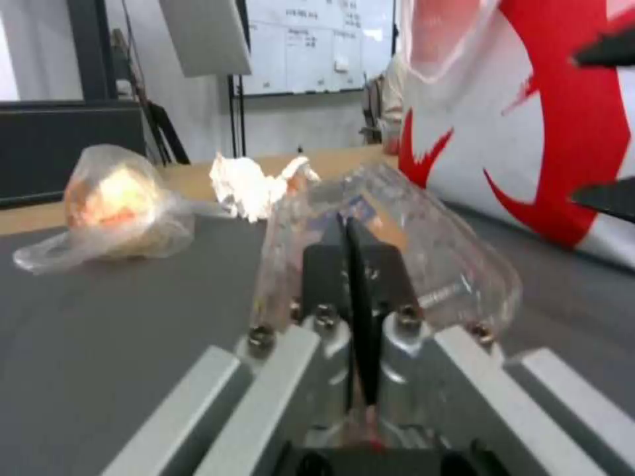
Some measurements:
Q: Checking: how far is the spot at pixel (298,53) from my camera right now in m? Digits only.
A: 2.81
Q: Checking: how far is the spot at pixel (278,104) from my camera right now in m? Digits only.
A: 3.02
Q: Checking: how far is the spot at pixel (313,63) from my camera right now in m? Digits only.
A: 2.89
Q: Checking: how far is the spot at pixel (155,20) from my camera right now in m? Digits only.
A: 2.34
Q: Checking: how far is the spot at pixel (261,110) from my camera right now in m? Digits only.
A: 2.95
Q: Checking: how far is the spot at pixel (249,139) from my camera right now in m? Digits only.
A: 2.96
